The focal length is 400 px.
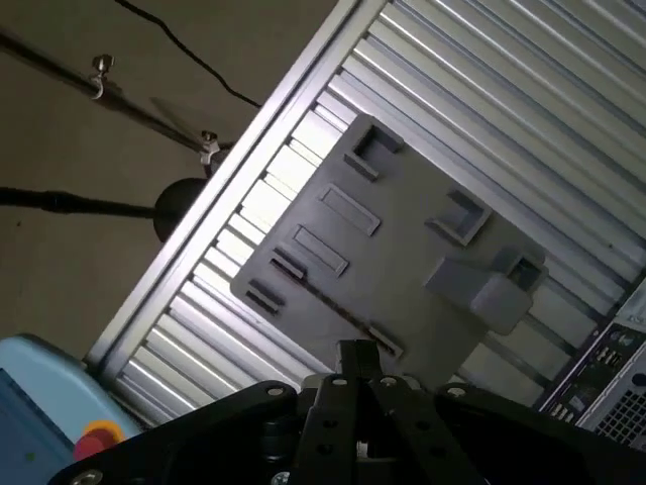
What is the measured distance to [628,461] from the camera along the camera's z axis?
8.0 centimetres

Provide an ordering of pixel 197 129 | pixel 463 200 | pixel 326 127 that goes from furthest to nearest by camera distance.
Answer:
pixel 197 129 → pixel 326 127 → pixel 463 200

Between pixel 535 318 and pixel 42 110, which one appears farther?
pixel 42 110

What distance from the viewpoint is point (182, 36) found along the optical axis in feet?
3.68

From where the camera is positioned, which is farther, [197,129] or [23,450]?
[197,129]

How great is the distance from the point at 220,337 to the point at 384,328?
15.5 cm

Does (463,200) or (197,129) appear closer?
(463,200)

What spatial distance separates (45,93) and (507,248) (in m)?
1.32

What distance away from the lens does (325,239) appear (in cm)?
36.3

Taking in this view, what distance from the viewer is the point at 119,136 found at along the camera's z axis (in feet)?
3.73

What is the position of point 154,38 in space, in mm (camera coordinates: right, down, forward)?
(-481, -593, 1127)

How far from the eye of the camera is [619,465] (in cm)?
7.8

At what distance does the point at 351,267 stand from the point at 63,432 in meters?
0.30

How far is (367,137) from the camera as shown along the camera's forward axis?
1.126 ft

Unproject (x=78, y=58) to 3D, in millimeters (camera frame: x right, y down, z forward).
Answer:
(-707, -543, 1136)

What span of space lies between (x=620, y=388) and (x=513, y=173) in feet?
0.64

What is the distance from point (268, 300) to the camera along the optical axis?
1.143ft

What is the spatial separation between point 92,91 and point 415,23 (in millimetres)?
350

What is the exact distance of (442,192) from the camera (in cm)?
36.0

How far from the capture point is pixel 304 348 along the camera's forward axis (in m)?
0.37

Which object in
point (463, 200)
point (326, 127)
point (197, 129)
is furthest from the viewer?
point (197, 129)

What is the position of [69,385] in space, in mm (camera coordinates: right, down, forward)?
(-221, 121, 343)

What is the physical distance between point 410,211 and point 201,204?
19.3cm
